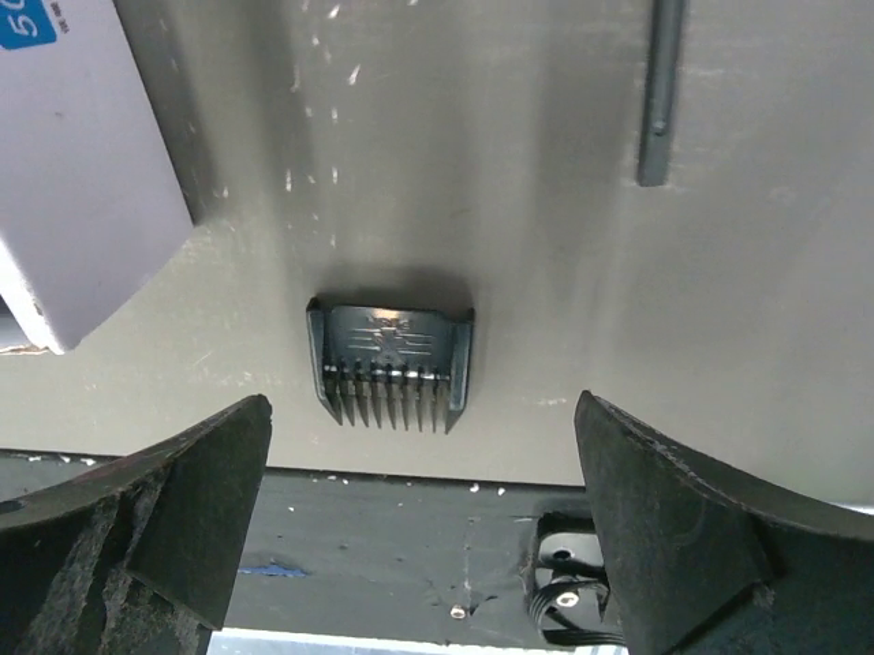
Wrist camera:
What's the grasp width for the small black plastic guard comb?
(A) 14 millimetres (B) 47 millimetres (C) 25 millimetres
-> B
